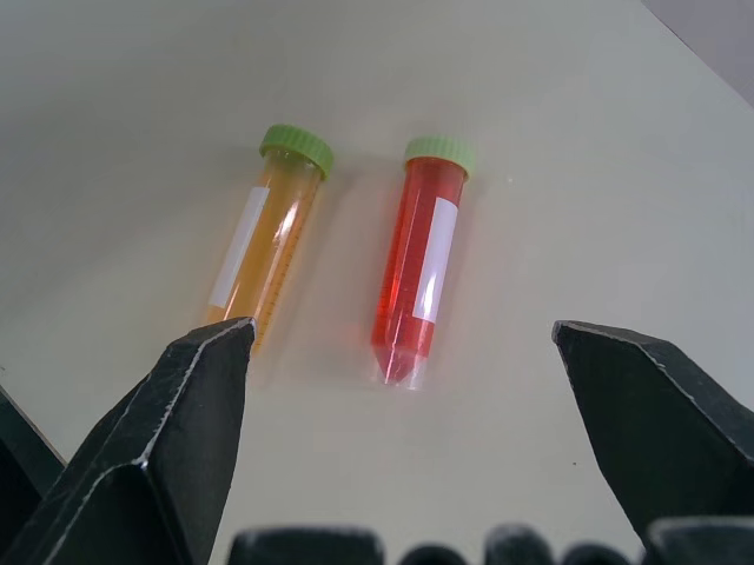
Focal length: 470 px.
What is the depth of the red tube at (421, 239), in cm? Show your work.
Physical size ≈ 10.7 cm
Edges: (392, 383), (439, 158)
Apparent size = sqrt((439 - 392)^2 + (383 - 158)^2) = 230 px
Distance from the camera = focal length * physical size / apparent size = 470 * 10.7 / 230 = 21.9 cm
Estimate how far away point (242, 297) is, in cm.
20.0
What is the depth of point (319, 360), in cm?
21.7
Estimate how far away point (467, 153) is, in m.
0.23
